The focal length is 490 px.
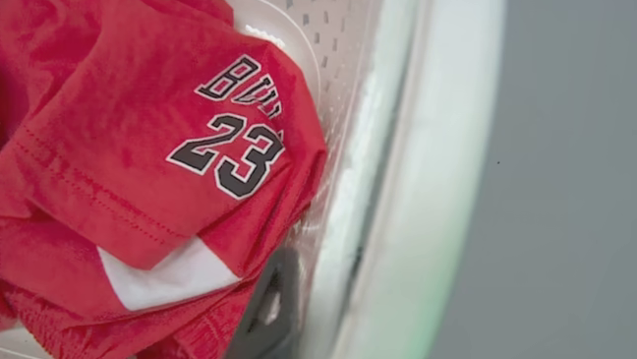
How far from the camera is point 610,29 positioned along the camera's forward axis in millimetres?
463

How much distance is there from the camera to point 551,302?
41.3cm

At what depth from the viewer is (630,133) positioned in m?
0.445

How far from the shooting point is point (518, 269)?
1.370ft

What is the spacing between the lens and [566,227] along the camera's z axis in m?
0.426

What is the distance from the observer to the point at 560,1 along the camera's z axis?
18.39 inches

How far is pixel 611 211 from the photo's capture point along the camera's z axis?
1.411ft

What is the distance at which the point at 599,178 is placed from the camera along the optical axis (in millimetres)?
436

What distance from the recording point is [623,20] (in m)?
0.466
